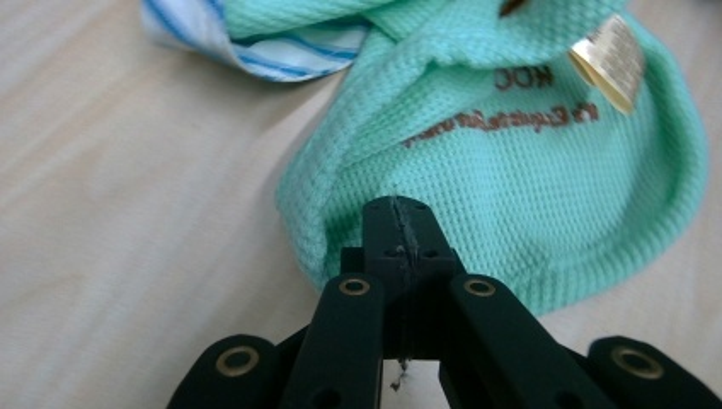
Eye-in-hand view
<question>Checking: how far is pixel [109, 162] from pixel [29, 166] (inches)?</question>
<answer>Approximately 0.8 in</answer>
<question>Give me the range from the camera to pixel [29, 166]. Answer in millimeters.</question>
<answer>Approximately 107 mm</answer>
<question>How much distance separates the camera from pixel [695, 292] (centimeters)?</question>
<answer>Approximately 12.8 cm</answer>
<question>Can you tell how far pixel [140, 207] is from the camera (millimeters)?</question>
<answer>Approximately 109 mm</answer>
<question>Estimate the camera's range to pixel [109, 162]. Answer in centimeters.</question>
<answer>Approximately 11.1 cm</answer>
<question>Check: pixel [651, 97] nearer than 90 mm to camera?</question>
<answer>No</answer>
